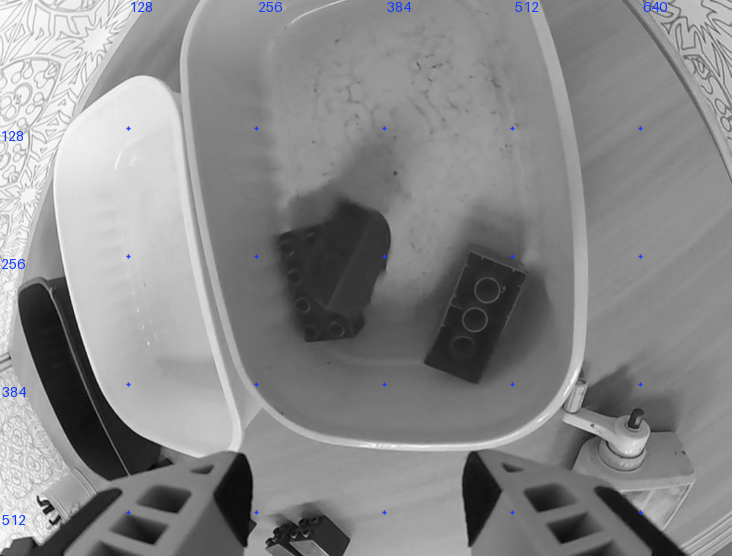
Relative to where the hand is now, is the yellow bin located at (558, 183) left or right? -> That's right.
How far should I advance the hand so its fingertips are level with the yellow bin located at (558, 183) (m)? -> About 0.076 m, forward only.
